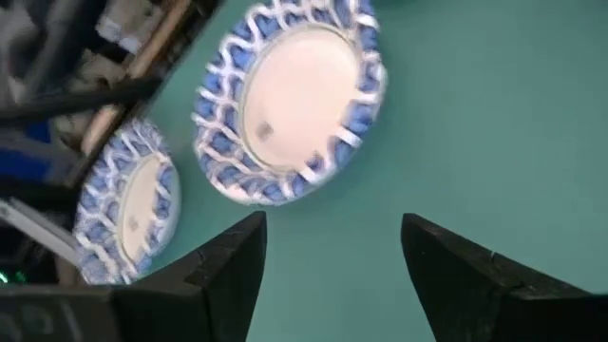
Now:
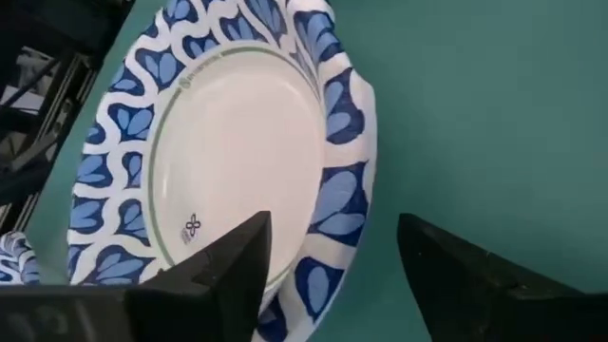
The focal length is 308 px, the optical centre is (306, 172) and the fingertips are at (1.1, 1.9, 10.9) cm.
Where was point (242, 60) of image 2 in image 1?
[320, 34]
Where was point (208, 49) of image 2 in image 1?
[300, 24]
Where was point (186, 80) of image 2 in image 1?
[282, 39]
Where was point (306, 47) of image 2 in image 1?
[360, 40]
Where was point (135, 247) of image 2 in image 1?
[231, 136]
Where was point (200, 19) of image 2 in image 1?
[302, 5]
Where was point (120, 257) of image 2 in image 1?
[224, 140]
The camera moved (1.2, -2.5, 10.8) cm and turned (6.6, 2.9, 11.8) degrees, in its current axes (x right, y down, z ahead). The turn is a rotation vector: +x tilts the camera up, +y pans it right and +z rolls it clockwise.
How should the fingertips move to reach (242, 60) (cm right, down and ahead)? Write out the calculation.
Same point in image 1: (320, 34)
Lens distortion: small
Corrected for the turn = (320, 34) rotated by (-6.6, -2.9, -11.8) degrees = (280, 76)
Shift in x = 280 - 242 = 38 px
Pixels from centre = 280 - 306 = -26 px
Depth = (focal length · move right - pixels from centre · move ahead) / shift = (308 · 1.2 - (-26) · 10.8) / 38 = (369.6 - (-280.8)) / 38 = 650.4 / 38 = 17.1 cm
Right of the camera = (x - centre x) · depth / focal length = (242 - 306) · 17.1 / 308 = -3.6 cm
Down from the camera = (y - centre y) · depth / focal length = (60 - 172) · 17.1 / 308 = -6.2 cm
From the fingertips = (right, down, depth) - fingertips = (-3.6, -6.2, 17.1) - (1.1, 1.9, 10.9) = (-4.7, -8.1, 6.2) cm
Is that point where the fingertips would close? no
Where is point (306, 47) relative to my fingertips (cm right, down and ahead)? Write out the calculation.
Same point in image 1: (360, 40)
Lens distortion: small, but the parallax is too slight for a reliable depth
Depth ≈ 11.8 cm
Right of the camera = (x - centre x) · depth / focal length = (306 - 306) · 11.8 / 308 = 0.0 cm
Down from the camera = (y - centre y) · depth / focal length = (47 - 172) · 11.8 / 308 = -4.8 cm
From the fingertips = (right, down, depth) - fingertips = (0.0, -4.8, 11.8) - (1.1, 1.9, 10.9) = (-1.1, -6.7, 0.9) cm
Is that point where the fingertips would close? no
